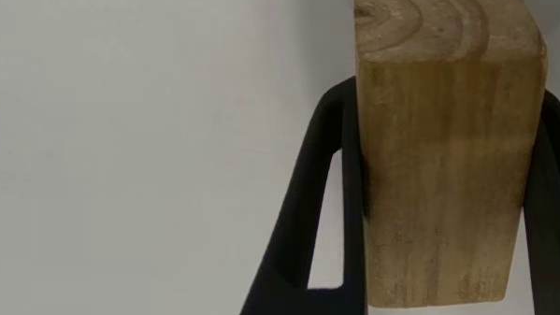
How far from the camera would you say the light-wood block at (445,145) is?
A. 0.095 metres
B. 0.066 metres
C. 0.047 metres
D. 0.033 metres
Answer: A. 0.095 metres
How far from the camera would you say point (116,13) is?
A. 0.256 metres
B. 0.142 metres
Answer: B. 0.142 metres
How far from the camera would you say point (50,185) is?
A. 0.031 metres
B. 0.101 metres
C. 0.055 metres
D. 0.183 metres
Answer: D. 0.183 metres
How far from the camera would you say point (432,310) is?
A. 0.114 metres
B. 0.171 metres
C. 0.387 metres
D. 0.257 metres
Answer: B. 0.171 metres
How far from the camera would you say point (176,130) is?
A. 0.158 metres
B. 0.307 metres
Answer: A. 0.158 metres
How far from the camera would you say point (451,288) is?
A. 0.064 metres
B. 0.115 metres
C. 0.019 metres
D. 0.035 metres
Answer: B. 0.115 metres
